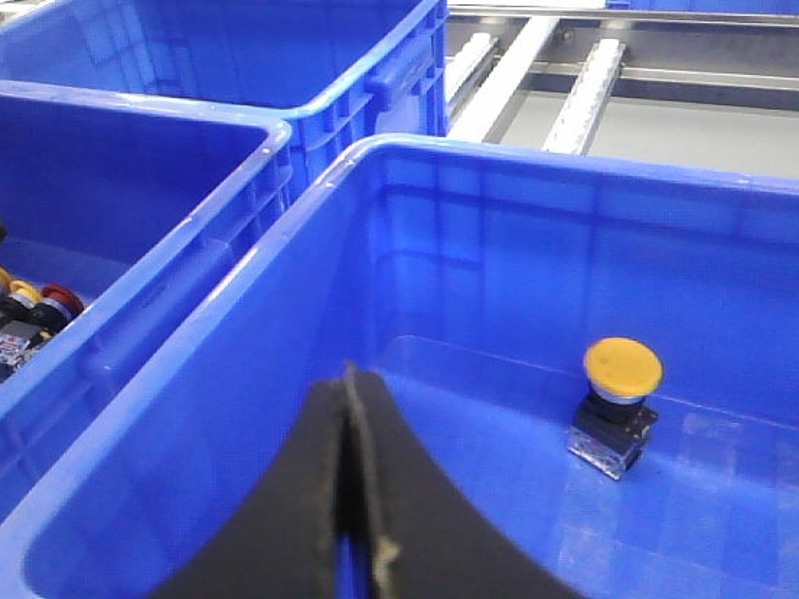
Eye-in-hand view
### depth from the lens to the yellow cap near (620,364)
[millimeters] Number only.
354

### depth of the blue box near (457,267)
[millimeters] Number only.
427

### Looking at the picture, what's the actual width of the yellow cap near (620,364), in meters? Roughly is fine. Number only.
0.04

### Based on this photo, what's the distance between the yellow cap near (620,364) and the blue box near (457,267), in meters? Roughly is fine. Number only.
0.11

